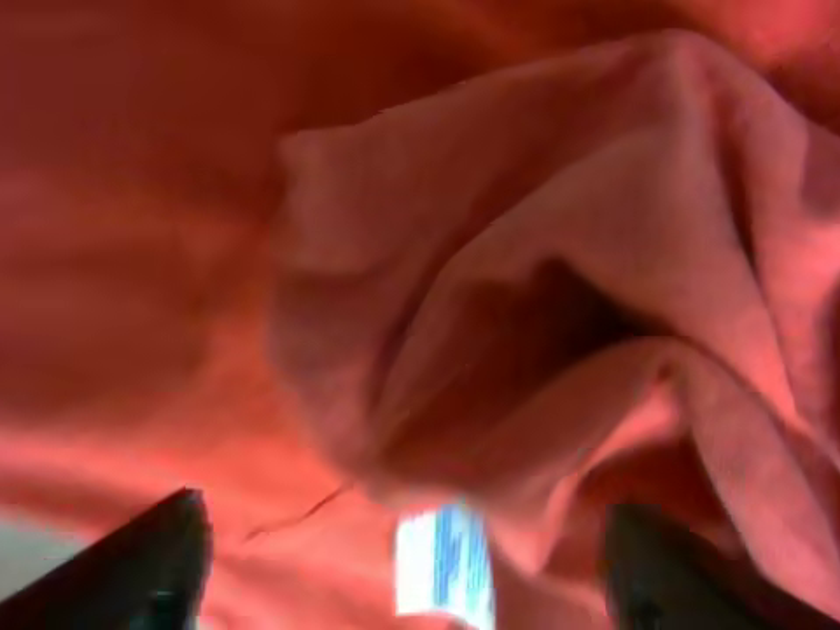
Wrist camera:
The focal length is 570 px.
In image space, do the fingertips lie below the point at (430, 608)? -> No.
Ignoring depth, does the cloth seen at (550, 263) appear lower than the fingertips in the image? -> No.
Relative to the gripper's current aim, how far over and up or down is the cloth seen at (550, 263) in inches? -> 1.1in to the right and 1.3in up.
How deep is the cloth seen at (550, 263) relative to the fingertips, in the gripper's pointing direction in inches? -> Still 1.4in.
